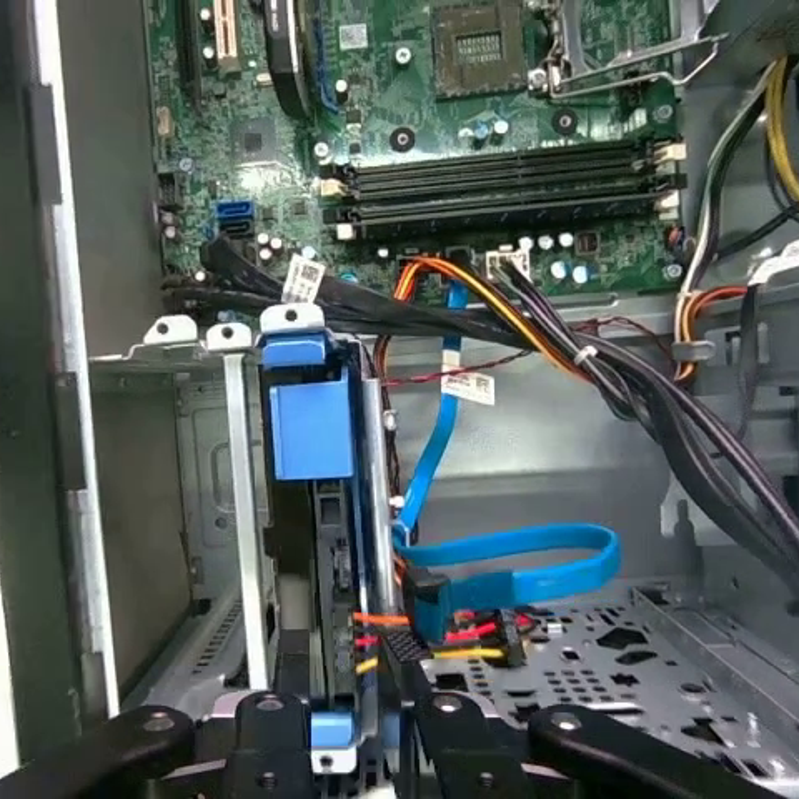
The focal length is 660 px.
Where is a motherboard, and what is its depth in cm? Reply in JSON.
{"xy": [350, 133], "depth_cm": 31.6}
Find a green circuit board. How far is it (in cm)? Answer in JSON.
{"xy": [232, 148], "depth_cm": 32.1}
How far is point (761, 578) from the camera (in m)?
0.26
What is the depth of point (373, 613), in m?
0.19
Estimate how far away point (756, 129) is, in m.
0.30
